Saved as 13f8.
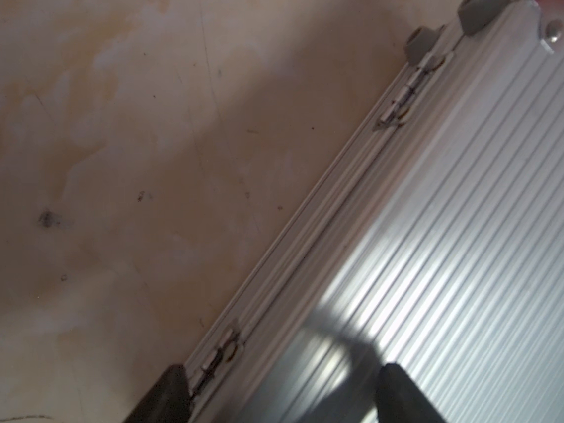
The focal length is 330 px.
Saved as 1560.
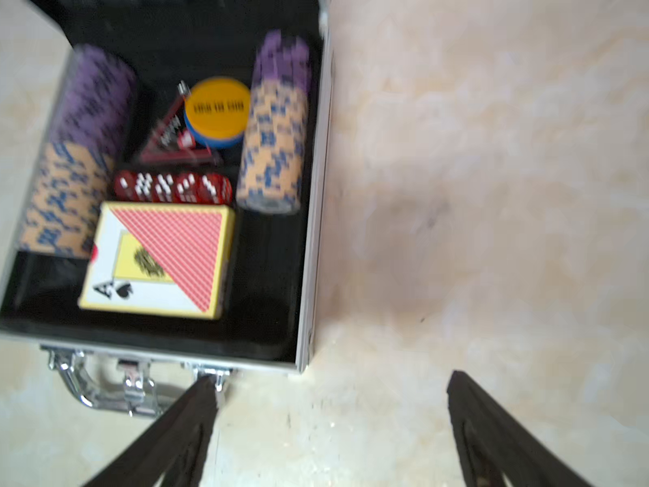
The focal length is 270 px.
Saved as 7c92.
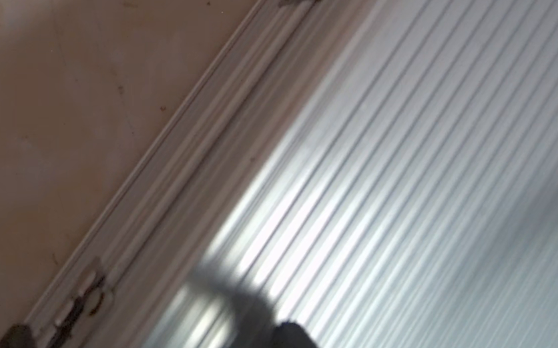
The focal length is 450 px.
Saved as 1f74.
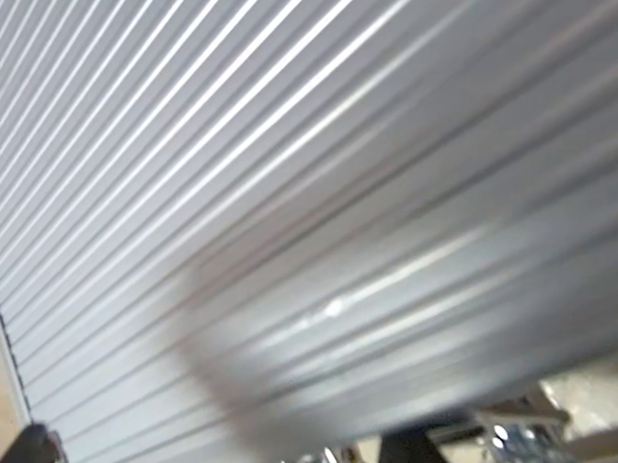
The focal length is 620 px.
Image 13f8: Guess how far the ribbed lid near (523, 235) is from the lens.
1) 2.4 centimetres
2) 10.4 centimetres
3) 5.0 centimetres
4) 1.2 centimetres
2
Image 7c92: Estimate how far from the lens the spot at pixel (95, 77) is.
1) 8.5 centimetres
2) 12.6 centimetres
2
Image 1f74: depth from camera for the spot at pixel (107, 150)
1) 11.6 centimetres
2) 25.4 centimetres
1
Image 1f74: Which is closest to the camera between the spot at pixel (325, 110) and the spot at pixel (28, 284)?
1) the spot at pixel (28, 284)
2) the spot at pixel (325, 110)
2
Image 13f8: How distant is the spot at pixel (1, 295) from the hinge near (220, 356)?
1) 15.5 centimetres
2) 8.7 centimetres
2
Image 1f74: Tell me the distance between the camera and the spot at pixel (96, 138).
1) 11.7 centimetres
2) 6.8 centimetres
1
